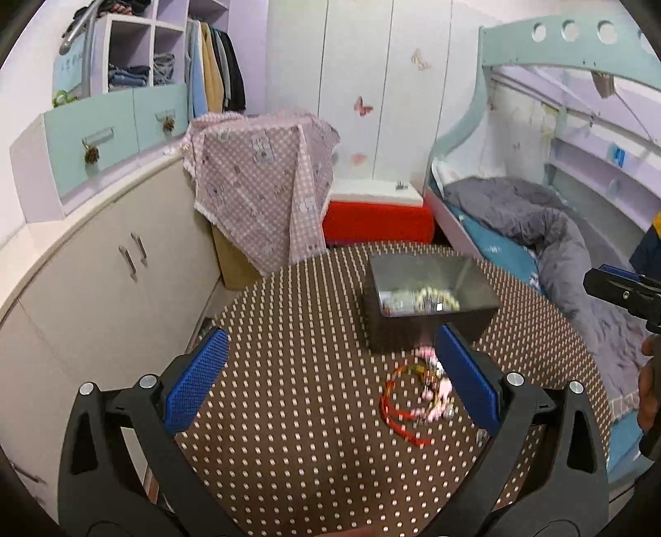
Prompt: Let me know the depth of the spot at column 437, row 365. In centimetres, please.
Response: About 23.5 cm from the camera.

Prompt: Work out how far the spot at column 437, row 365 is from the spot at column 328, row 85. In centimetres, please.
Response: approx 156.6 cm

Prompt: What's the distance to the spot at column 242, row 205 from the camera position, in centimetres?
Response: The spot at column 242, row 205 sits about 97.3 cm away.

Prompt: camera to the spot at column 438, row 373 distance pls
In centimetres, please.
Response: It's 23.0 cm away.

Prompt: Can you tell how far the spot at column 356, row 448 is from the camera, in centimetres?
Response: About 17.1 cm.

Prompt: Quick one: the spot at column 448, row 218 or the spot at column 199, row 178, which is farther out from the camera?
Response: The spot at column 448, row 218, I'd say.

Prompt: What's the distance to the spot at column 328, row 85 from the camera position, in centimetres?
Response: It's about 129.7 cm away.

